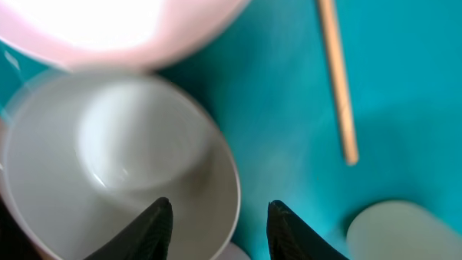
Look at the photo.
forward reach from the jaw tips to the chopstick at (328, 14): 7.0 centimeters.
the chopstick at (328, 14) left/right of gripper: Right.
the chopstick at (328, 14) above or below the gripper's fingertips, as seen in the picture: Above.
